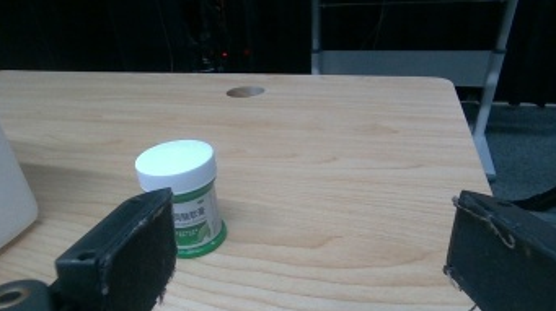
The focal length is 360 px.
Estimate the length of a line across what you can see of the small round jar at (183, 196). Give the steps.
Real span ≈ 6.5 cm
Edge pixels: (170, 141), (198, 255)
Span in pixels = sqrt((198 - 170)^2 + (255 - 141)^2) = 117 px
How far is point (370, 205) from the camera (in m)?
0.229
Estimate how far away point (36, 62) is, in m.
1.903
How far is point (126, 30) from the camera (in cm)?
206.0
